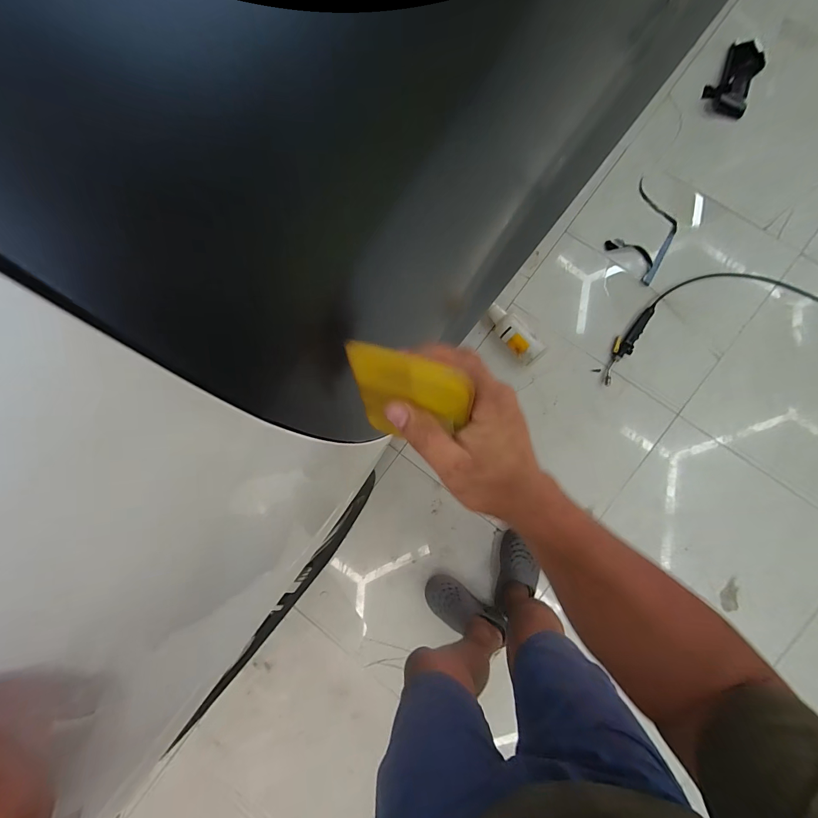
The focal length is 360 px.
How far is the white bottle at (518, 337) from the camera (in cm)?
111.1
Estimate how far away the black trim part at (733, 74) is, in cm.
113.2
